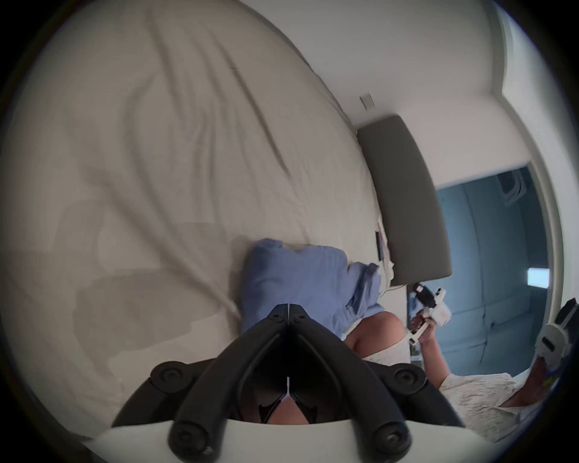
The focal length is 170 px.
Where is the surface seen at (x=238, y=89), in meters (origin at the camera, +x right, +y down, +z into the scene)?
(-0.083, -0.230, 0.206)

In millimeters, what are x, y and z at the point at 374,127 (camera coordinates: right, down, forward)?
(834, -1035, 1351)

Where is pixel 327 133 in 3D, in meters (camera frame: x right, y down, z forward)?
(0.127, -0.328, 0.502)

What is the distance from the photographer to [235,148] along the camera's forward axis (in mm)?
182

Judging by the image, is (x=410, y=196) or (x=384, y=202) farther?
(x=384, y=202)

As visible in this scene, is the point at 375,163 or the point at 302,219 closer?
the point at 302,219

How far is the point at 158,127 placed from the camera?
0.358 ft

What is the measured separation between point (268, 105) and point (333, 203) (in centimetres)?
24.5

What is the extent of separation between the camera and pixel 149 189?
103 mm

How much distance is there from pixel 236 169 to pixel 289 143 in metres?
0.150

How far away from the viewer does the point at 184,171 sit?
0.129 meters

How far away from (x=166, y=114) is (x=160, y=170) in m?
0.068

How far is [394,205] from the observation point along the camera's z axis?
3.820 feet

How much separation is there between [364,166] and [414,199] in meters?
0.513

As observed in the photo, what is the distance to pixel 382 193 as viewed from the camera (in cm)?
124.1

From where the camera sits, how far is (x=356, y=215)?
52.6 centimetres

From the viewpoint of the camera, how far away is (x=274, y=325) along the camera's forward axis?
0.078 metres

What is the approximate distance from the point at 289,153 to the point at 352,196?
32.9cm

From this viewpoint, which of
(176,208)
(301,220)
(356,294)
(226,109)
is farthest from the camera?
(356,294)

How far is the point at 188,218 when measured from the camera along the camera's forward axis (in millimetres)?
127

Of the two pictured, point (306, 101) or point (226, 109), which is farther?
point (306, 101)

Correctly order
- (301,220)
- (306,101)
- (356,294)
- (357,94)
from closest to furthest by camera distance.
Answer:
(301,220)
(356,294)
(306,101)
(357,94)

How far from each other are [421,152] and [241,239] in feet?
5.483
